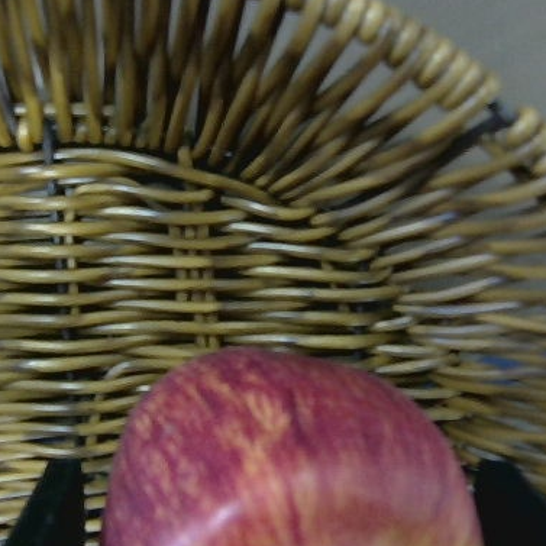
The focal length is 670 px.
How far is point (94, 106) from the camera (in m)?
0.149
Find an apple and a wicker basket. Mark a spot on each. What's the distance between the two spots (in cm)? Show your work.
Apple: pixel (281, 480), depth ≈ 9.7 cm
Wicker basket: pixel (63, 157), depth ≈ 15.4 cm
Difference in the image plane ≈ 7.1 cm
Depth difference = 15.4 - 9.7 = 5.7 cm
Straight-line distance = sqrt(difference in the image plane^2 + depth difference^2) = sqrt(7.1^2 + 5.7^2) = 9.1 cm
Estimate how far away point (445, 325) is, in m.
0.160
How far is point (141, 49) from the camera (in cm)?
13.7
